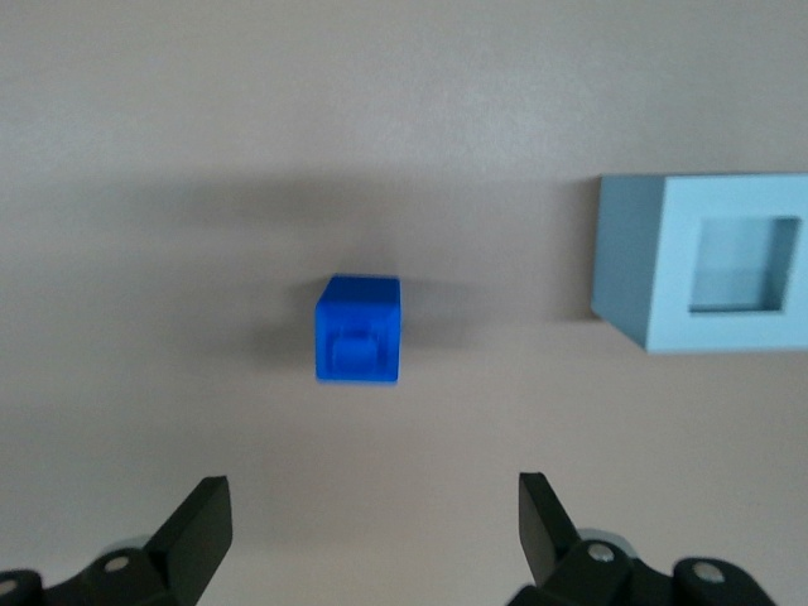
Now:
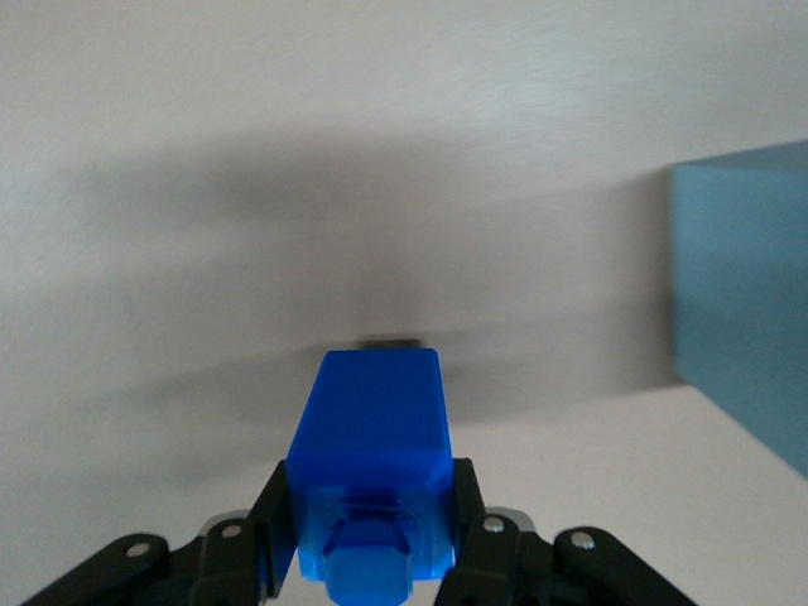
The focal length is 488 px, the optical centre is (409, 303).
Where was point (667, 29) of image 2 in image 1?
[607, 93]
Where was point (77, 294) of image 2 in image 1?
[211, 200]
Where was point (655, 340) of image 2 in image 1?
[582, 286]
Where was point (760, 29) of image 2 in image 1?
[659, 102]
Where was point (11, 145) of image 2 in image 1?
[194, 98]
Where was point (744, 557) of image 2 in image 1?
[626, 452]
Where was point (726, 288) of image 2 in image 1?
[620, 244]
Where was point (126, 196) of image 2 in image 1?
[260, 141]
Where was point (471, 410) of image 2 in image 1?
[458, 319]
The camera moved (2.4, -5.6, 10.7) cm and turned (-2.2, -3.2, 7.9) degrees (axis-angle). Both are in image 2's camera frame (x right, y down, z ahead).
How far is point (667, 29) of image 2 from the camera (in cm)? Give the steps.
In image 1: (607, 93)
Lens distortion: small
With the camera's turn undone = (607, 93) rotated by (2.2, 3.2, -7.9) degrees = (610, 37)
Shift in x = 610 - 667 = -57 px
Pixels from centre = 610 - 409 = 201 px
Depth = (focal length * move right - pixels from centre * move ahead) / shift = (488 * 2.4 - 201 * 10.7) / (-57) = (1171.2 - 2150.7) / (-57) = -979.5 / (-57) = 17.2 cm
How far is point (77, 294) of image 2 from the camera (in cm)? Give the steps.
In image 1: (211, 200)
Lens distortion: small
With the camera's turn undone = (211, 200) rotated by (2.2, 3.2, -7.9) degrees = (227, 209)
Shift in x = 227 - 77 = 150 px
Pixels from centre = 227 - 409 = -182 px
Depth = (focal length * move right - pixels from centre * move ahead) / shift = (488 * 2.4 - (-182) * 10.7) / 150 = (1171.2 - (-1947.4)) / 150 = 3118.6 / 150 = 20.8 cm
